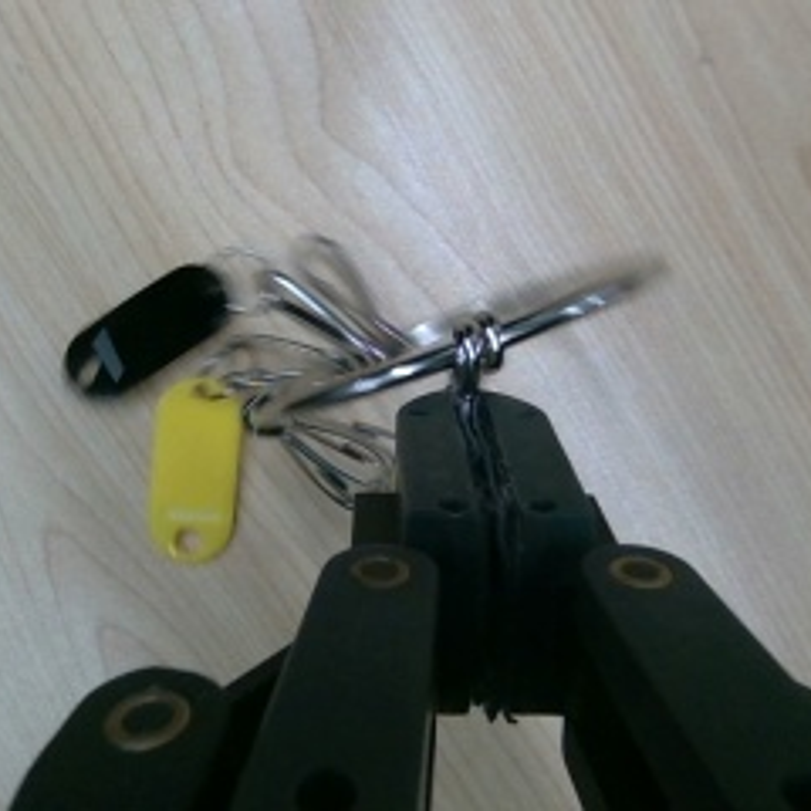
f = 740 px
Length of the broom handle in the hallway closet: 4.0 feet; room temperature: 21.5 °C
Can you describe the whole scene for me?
A dark gripper reaches in from the bottom of the view and pinches a small metal link on a large metal ring. Smaller metal loops hang from the ring, along with a black tag and a yellow tag. Beneath everything is a pale surface with a wood-grain pattern.
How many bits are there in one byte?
Eight bits
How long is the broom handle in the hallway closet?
The broom handle is 4.0 feet long.
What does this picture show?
A dark robotic gripper holds a bunch of metal rings with a black tag and a yellow tag attached, above a light wood-grain surface.
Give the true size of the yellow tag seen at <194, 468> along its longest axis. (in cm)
5 centimeters.
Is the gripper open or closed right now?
Closed, pinching a metal link.
